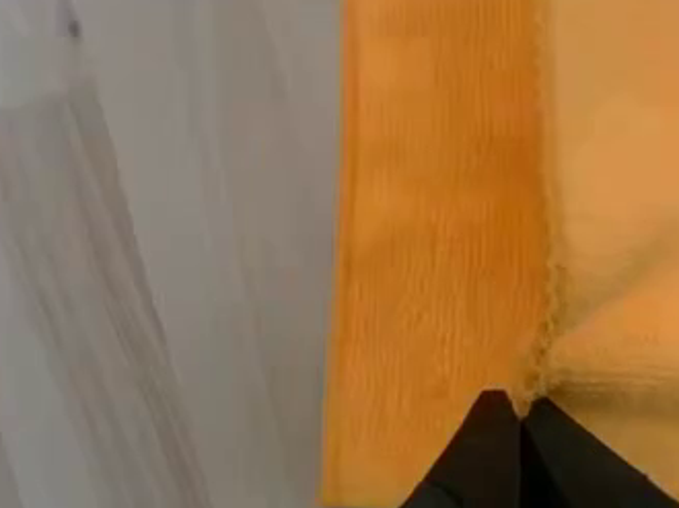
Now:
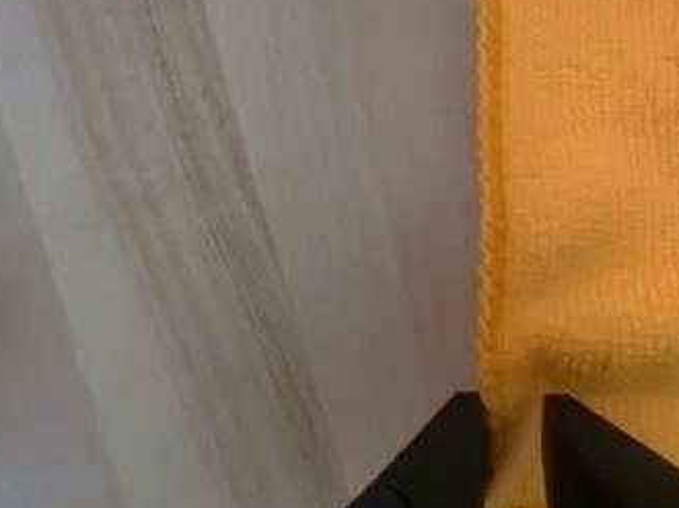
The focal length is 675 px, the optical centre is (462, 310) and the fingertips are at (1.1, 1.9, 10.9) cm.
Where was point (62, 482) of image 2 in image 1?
out of view
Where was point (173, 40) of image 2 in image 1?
[90, 182]
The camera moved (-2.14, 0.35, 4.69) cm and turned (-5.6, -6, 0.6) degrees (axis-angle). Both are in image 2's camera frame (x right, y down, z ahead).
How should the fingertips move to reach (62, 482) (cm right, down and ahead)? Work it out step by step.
Same point in image 1: out of view, so can't triangulate
Estimated depth ≈ 13.9 cm
Right of the camera = (x - centre x) × depth / focal length = (62 - 462) × 13.9 / 675 = -8.2 cm
Down from the camera = (y - centre y) × depth / focal length = (482 - 310) × 13.9 / 675 = 3.5 cm
Offset = (right, down, depth) - fingertips = (-8.2, 3.5, 13.9) - (1.1, 1.9, 10.9) = (-9.3, 1.6, 3.0) cm
Between the fingers? no
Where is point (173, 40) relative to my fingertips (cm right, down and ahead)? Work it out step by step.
Same point in image 1: (90, 182)
Lens distortion: small
Without the rotation = (90, 182) rotated by (5.6, 6, -0.6) degrees = (169, 124)
Shift in y = 124 - 40 = 84 px
Pixels from centre = 124 - 310 = -186 px
Depth = (focal length × move down - pixels from centre × move ahead) / shift = (675 × 0.35 - (-186) × 4.69) / 84 = (236.25 - (-872.34)) / 84 = 1108.59 / 84 = 13.2 cm
Right of the camera = (x - centre x) × depth / focal length = (173 - 462) × 13.2 / 675 = -5.7 cm
Down from the camera = (y - centre y) × depth / focal length = (40 - 310) × 13.2 / 675 = -5.3 cm
Offset = (right, down, depth) - fingertips = (-5.7, -5.3, 13.2) - (1.1, 1.9, 10.9) = (-6.8, -7.2, 2.3) cm
Between the fingers? no
